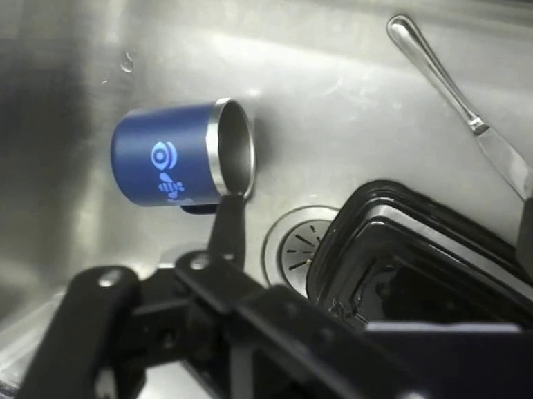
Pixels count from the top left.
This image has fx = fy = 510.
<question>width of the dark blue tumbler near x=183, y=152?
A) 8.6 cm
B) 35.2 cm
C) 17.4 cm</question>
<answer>A)</answer>
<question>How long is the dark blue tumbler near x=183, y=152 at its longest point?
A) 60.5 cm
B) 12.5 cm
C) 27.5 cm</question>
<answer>B)</answer>
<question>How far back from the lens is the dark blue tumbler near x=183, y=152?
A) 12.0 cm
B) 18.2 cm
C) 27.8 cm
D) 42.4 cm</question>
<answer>D)</answer>
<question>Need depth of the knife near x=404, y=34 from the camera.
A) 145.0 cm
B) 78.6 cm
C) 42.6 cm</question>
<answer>C)</answer>
